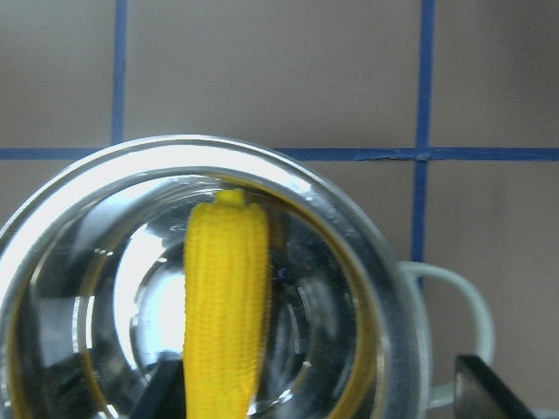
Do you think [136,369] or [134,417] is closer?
[134,417]

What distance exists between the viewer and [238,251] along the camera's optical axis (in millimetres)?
260

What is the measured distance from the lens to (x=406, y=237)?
341 mm

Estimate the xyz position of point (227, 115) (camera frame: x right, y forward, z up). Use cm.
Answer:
(-4.1, 35.5, 7.6)

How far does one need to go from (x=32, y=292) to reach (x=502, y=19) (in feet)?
1.225

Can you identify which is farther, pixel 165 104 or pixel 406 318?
pixel 165 104

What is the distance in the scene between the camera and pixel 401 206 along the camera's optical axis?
341 millimetres

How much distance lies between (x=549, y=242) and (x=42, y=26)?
440mm

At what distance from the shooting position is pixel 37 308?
0.261m

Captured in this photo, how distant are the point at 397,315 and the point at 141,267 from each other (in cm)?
18.7

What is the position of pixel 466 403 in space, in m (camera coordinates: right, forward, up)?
(0.058, 0.136, -0.060)

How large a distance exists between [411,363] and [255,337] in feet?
0.334

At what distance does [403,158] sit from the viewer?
0.341m

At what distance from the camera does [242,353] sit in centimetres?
26.6

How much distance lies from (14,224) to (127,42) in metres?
0.194

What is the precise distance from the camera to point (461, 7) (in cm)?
33.7

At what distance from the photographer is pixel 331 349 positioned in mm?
292

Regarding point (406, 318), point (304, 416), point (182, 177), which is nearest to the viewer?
point (406, 318)

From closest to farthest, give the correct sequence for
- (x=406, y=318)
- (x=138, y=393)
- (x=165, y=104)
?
(x=406, y=318) → (x=138, y=393) → (x=165, y=104)

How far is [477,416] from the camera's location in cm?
12.8

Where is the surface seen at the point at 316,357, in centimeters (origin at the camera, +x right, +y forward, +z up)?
(2.5, 29.8, -10.0)

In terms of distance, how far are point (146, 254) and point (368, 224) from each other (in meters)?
0.171

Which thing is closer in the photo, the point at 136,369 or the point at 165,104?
the point at 136,369
